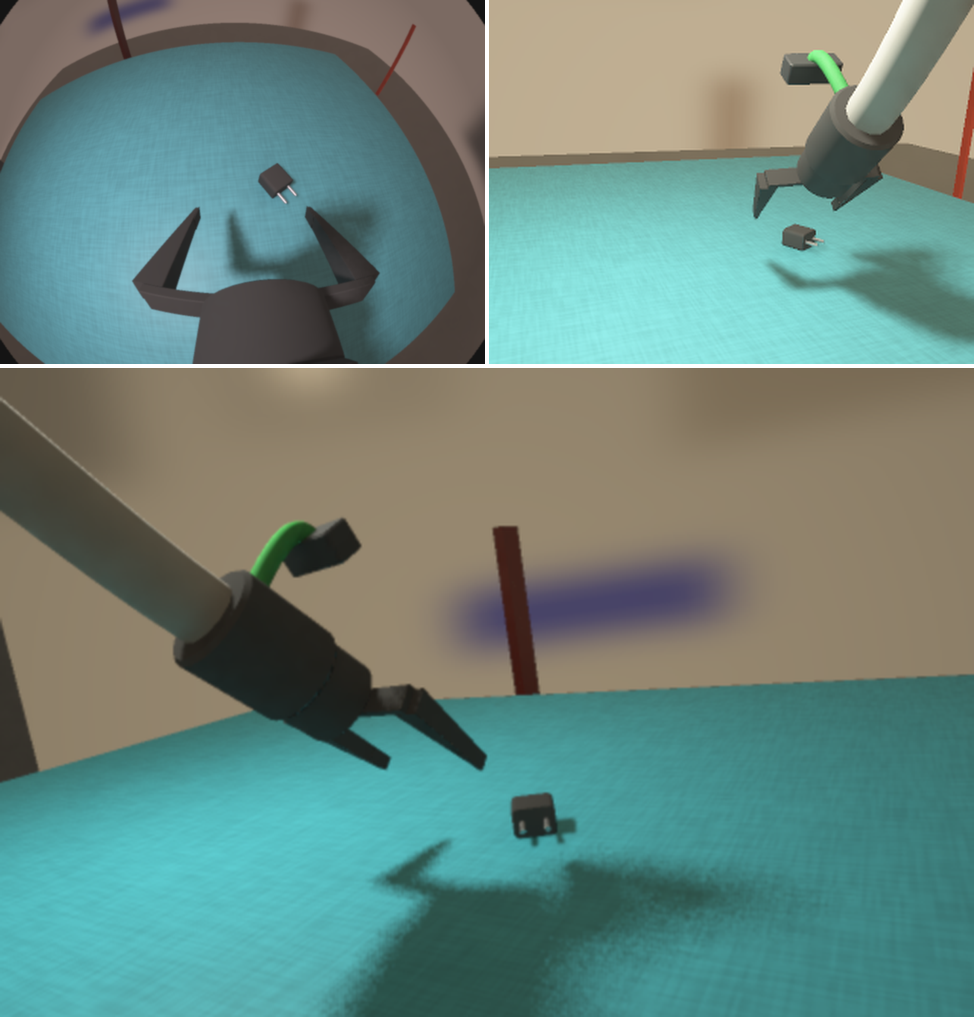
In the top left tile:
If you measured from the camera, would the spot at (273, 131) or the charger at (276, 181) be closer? the charger at (276, 181)
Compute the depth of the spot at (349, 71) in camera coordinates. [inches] 19.4 inches
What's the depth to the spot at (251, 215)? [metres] 0.235 metres
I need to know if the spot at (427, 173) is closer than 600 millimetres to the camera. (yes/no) no
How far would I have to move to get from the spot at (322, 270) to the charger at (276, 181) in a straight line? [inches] 5.4 inches
